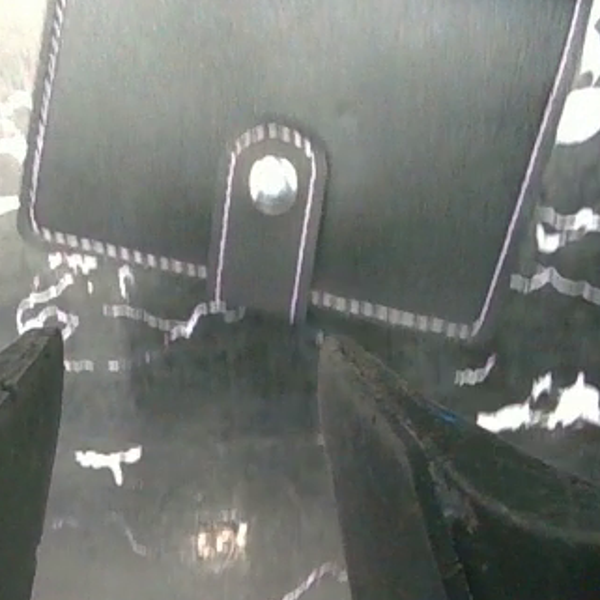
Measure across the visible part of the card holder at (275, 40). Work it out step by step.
Real size ≈ 10.3 cm
Edges: (37, 71), (540, 157)
Size in the image = √((540 − 37)² + (157 − 71)²) = 510 px
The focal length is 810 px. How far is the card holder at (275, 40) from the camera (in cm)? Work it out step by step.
Distance from the camera = focal length × real size / size in the image = 810 × 10.3 / 510 = 16.4 cm
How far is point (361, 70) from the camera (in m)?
0.162
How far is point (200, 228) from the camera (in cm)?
17.1
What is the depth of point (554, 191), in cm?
17.4
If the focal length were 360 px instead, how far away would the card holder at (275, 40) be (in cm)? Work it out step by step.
Distance from the camera = focal length × real size / size in the image = 360 × 10.3 / 510 = 7.3 cm
